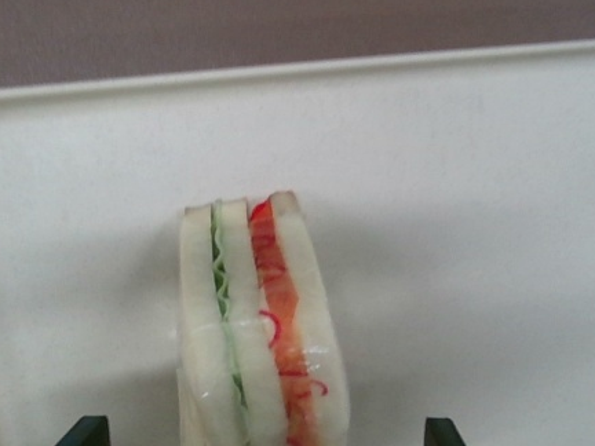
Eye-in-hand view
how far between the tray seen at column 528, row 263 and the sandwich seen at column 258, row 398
161 mm
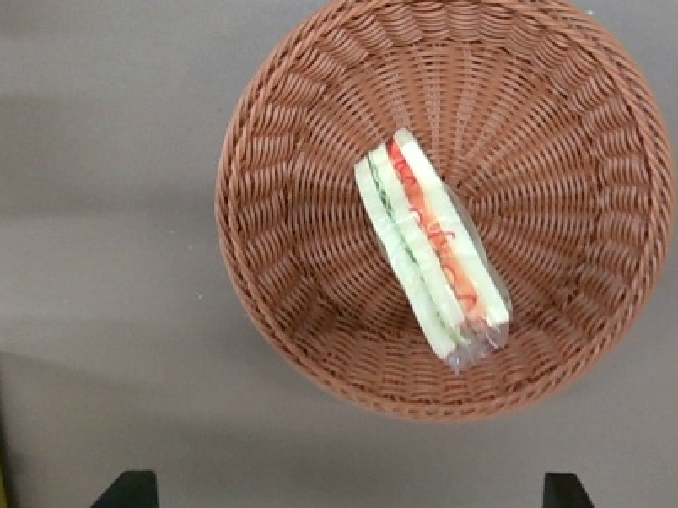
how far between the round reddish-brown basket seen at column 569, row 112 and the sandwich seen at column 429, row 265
155 mm
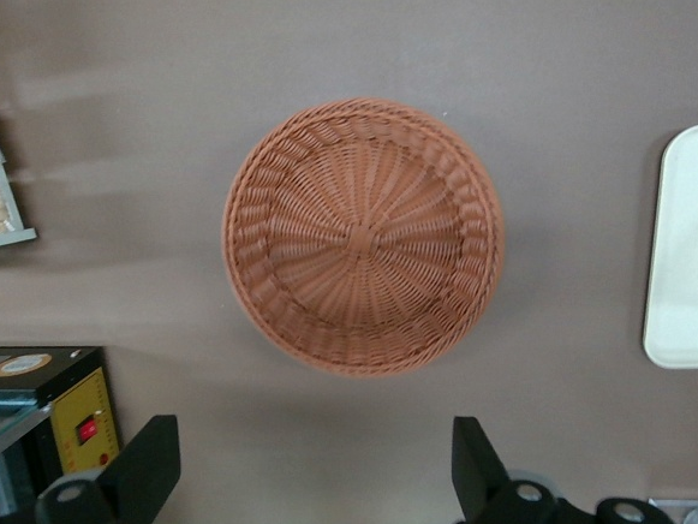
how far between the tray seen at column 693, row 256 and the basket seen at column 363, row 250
360 mm
